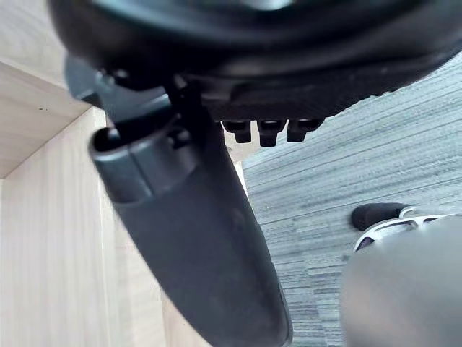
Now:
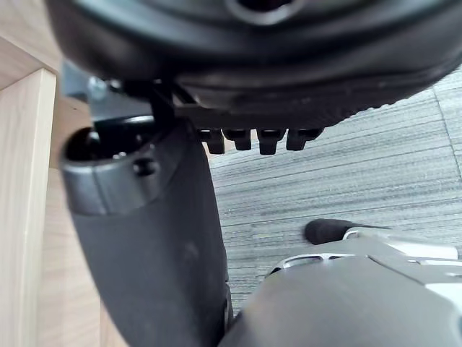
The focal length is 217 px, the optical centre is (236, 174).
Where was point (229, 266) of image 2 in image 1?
[275, 262]
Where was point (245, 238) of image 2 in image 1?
[289, 233]
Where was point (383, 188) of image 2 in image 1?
[434, 162]
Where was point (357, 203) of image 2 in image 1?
[406, 183]
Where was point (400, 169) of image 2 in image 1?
[450, 139]
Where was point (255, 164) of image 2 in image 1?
[288, 158]
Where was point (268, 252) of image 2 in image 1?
[314, 245]
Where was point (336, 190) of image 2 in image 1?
[380, 172]
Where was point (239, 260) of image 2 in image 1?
[285, 255]
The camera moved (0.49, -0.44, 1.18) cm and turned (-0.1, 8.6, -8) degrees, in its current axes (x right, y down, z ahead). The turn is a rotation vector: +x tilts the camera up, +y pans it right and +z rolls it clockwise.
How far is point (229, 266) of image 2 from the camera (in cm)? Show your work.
Same point in image 1: (275, 262)
Lens distortion: small
Corrected for the turn = (275, 262) rotated by (0.1, -8.6, 8) degrees = (230, 263)
Parallax in y = 263 - 266 = -3 px, too small to triangulate
Depth ≈ 59.9 cm
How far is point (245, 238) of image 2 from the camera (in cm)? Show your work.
Same point in image 1: (289, 233)
Lens distortion: small
Corrected for the turn = (289, 233) rotated by (0.1, -8.6, 8) degrees = (247, 236)
Parallax in x = 247 - 245 = 2 px, too small to triangulate
Depth ≈ 59.9 cm
